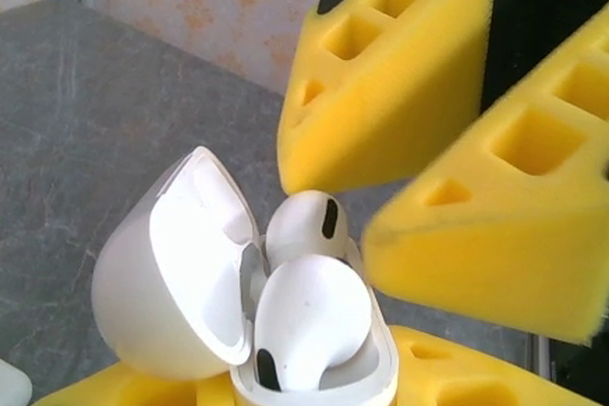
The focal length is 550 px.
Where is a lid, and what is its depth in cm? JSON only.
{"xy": [174, 267], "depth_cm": 6.1}
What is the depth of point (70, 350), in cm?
36.2
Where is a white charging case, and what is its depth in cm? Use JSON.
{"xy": [172, 316], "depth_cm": 5.7}
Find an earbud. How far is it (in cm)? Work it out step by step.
Position in the image: (314, 309)
Opposite edges: (312, 254), (312, 389)
Apparent span = 389 - 254 = 135 px
Real span: about 1.6 cm
Depth = focal length * real span / apparent span = 550 * 1.6 / 135 = 6.5 cm
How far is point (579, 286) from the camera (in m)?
0.077
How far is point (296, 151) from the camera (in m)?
0.100
